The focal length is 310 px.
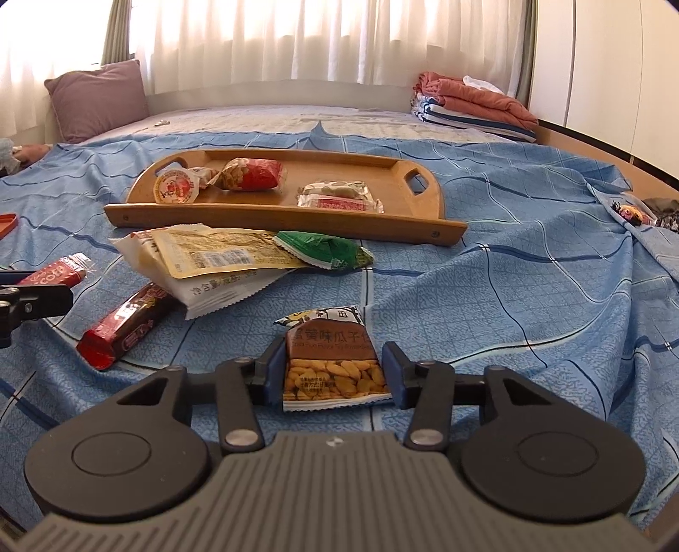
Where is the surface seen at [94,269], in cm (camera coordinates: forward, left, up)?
(21.6, 20.8, 0.1)

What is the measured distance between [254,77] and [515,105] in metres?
1.309

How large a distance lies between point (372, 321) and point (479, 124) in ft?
4.310

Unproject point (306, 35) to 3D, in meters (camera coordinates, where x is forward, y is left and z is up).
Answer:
(1.298, 0.150, 1.205)

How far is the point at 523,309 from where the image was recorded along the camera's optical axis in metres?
0.208

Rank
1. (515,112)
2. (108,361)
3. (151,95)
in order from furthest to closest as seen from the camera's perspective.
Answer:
1. (151,95)
2. (515,112)
3. (108,361)

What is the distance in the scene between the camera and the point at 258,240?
22.9 cm

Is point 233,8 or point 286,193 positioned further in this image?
point 233,8

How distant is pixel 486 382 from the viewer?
0.261 ft

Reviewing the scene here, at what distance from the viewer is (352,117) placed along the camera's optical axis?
45.22 inches

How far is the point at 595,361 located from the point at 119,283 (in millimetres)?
324

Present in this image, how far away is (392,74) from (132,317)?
168.6 cm

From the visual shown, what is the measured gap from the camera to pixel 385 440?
0.056 metres

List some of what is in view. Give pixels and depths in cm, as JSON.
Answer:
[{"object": "seed packet", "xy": [331, 361], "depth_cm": 13.4}, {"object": "red bag", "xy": [251, 174], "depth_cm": 33.8}, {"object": "round sealed cup", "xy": [176, 187], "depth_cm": 29.7}]

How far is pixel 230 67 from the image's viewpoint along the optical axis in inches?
54.49

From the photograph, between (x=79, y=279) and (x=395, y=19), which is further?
(x=395, y=19)

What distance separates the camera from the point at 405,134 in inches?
34.73

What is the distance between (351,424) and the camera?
12.5 cm
